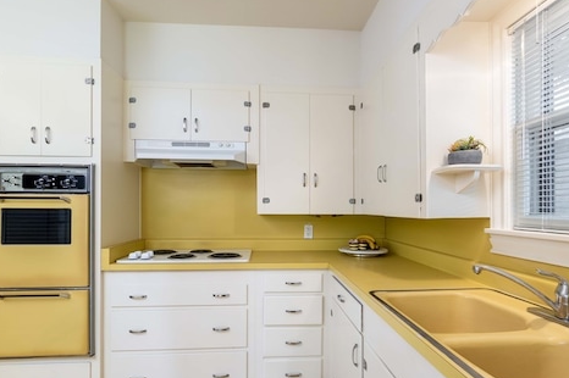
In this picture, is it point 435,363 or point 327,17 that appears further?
point 327,17

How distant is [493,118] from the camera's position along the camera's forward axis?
1648mm

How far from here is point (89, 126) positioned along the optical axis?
248cm

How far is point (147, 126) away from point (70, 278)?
45.2 inches

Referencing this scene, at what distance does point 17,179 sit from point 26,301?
2.47ft

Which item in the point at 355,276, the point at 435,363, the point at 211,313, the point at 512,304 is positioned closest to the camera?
the point at 435,363

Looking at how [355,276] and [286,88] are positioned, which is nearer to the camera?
[355,276]

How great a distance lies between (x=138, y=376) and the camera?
2.42 metres

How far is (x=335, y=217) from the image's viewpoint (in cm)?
312

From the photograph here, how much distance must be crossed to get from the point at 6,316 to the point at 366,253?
2347 mm

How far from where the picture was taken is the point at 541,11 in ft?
4.66

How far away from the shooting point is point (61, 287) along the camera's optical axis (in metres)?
2.40

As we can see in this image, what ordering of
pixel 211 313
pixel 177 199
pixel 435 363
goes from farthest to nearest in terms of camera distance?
pixel 177 199, pixel 211 313, pixel 435 363

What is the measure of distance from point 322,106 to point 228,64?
32.0 inches

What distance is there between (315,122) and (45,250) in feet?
6.51

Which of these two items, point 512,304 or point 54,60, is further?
point 54,60

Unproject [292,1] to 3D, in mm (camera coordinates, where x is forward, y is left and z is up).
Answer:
(2590, -67, 1291)

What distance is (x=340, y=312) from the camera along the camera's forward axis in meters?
2.03

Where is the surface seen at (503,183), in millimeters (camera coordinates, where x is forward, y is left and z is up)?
(1598, -1012, 25)

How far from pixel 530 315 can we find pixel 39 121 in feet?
9.33

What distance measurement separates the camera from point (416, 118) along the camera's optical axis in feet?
5.67

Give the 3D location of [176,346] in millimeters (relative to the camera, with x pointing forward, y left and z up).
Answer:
(2427, 694, -1035)

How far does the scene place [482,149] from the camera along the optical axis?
164 centimetres
